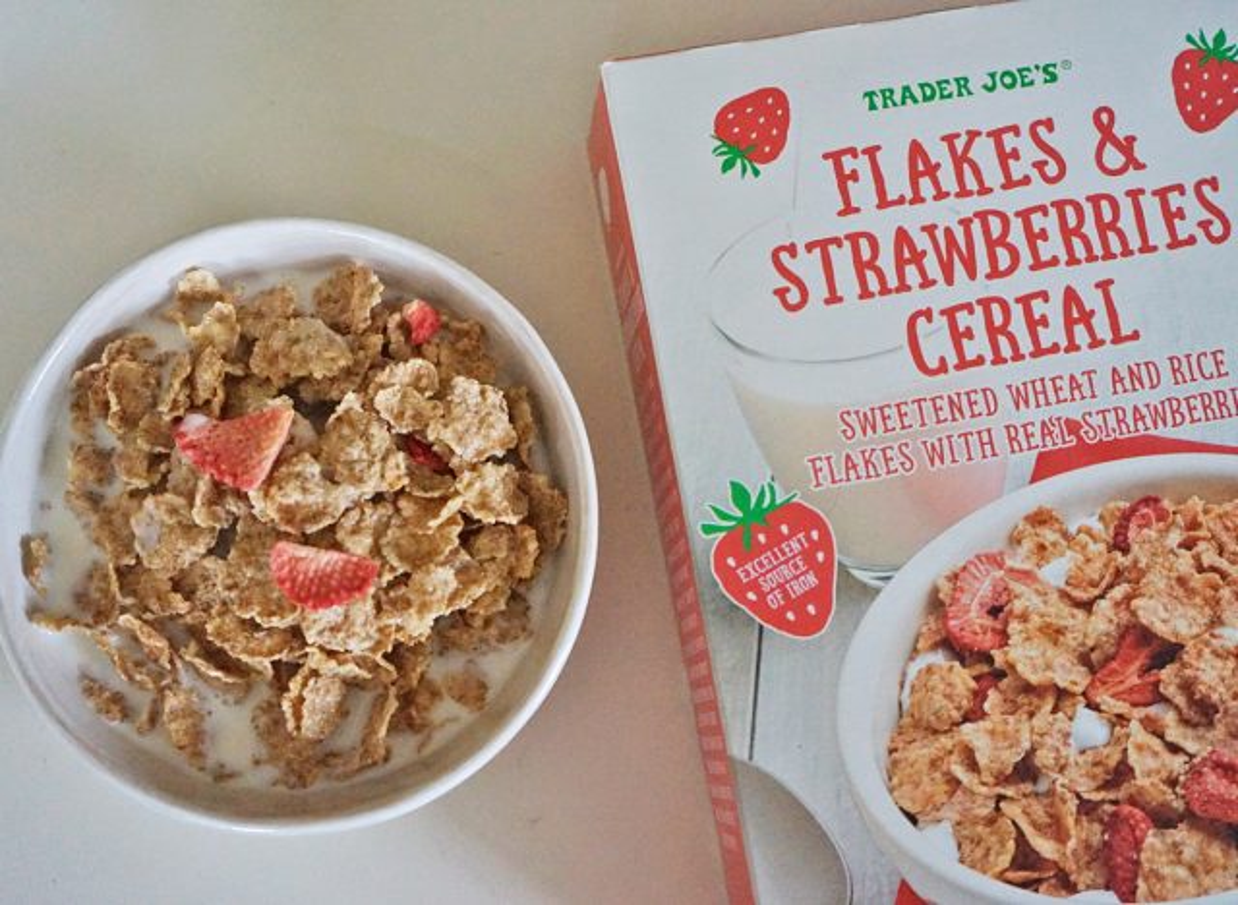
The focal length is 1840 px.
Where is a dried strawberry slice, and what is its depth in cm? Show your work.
Position in the image: (235, 445)
Endpoints: (180, 451), (287, 437)
Apparent size = √((287 - 180)² + (451 - 437)²) = 108 px
True size ≈ 2.6 cm
Distance from the camera = focal length · true size / apparent size = 1840 · 2.6 / 108 = 44.3 cm
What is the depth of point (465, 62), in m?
0.497
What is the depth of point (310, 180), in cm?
49.0
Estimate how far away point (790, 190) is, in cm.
44.7
